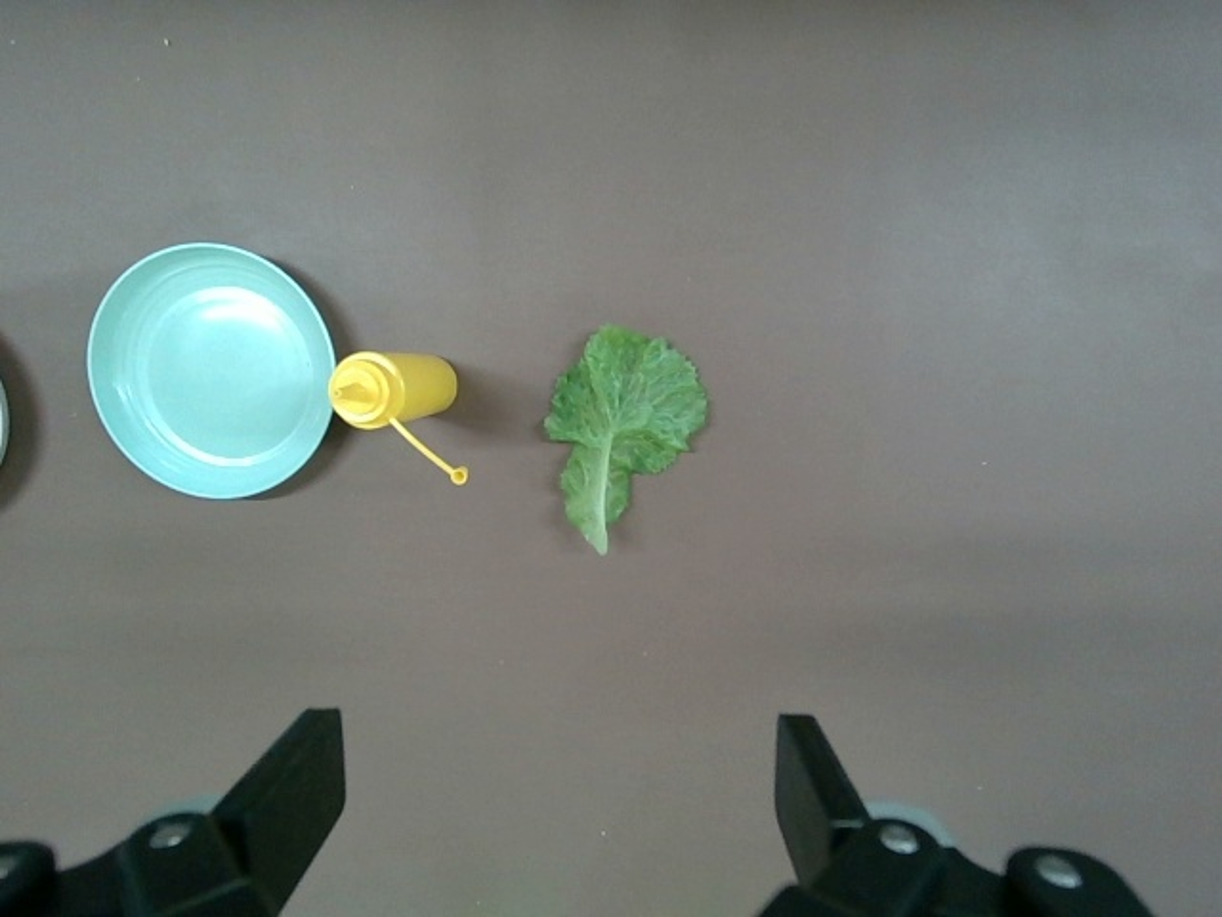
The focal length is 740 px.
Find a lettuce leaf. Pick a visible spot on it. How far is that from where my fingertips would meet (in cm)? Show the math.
Where the fingertips would meet: pixel (566, 730), depth ≈ 16.4 cm
Lettuce leaf: pixel (625, 423), depth ≈ 57.6 cm
Ahead = object depth - fingertip depth = 57.6 - 16.4 = 41.2 cm
Right of the fingertips ≈ 1.8 cm
Down from the fingertips ≈ -9.0 cm
Straight-line distance = √(ahead² + right² + down²) = √(41.2² + 1.8² + (-9.0)²) = 42.2 cm
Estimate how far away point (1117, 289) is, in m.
0.565
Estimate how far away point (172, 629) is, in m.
0.633
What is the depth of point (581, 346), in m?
0.587
